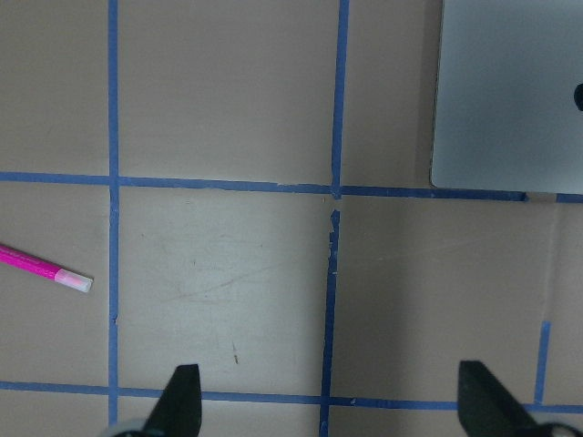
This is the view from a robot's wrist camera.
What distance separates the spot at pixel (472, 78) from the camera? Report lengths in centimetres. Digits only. 43.4
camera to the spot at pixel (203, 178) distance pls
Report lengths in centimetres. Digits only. 45.6
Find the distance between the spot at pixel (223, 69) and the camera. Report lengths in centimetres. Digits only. 44.4
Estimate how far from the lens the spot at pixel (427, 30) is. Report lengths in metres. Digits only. 0.436
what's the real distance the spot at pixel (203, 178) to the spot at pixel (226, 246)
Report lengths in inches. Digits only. 3.0
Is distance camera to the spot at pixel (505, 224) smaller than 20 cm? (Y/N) N
